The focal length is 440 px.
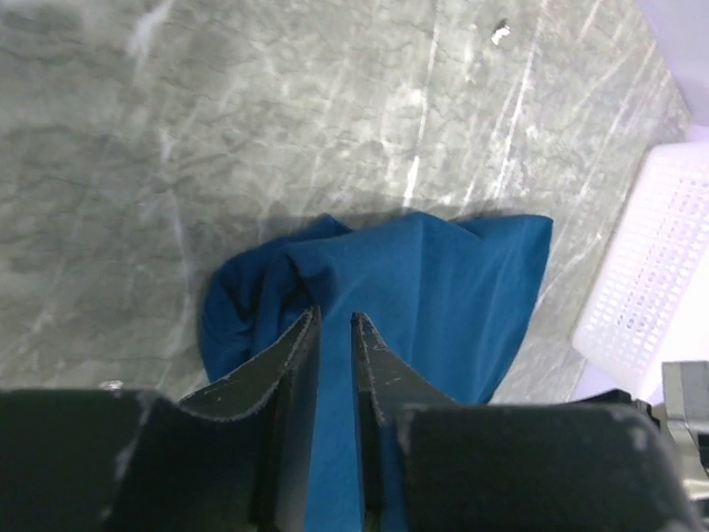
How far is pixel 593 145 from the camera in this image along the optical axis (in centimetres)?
39.8

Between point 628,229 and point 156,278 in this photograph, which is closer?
point 156,278

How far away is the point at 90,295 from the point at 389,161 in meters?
0.142

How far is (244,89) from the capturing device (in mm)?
150

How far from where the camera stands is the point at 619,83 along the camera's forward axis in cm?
39.0

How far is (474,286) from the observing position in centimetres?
27.4

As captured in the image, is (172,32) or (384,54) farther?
(384,54)

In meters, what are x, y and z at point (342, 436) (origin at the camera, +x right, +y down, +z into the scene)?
(-0.005, 0.088, 0.228)

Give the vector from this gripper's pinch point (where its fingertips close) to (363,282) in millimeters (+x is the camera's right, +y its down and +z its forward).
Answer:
(11, -12, 47)

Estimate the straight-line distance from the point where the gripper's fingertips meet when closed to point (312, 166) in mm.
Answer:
70

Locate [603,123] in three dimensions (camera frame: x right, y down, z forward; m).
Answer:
(0.230, -0.134, 0.395)

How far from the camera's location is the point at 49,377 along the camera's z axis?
0.456 ft

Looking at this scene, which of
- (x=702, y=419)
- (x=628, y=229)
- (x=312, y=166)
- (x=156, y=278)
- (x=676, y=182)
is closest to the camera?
(x=156, y=278)

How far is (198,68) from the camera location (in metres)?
0.137

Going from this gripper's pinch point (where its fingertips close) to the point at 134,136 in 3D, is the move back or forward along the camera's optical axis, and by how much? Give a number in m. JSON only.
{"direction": "back", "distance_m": 0.018}

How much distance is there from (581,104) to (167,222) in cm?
33.9

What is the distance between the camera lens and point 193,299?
0.544ft

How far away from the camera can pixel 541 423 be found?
0.032 metres

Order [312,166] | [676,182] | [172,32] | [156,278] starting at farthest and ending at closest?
[676,182], [312,166], [156,278], [172,32]

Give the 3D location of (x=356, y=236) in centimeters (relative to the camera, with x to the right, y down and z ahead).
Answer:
(0.1, -1.4, 19.3)

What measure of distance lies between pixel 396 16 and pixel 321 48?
4.3 centimetres

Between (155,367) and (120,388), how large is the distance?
14mm

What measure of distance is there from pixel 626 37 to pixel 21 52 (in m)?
0.428

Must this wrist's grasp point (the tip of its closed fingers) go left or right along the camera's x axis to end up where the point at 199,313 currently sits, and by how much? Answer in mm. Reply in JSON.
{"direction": "left", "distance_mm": 54}

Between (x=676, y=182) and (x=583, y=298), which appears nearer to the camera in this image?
(x=676, y=182)

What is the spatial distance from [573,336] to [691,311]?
0.457ft

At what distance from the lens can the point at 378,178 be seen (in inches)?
8.39
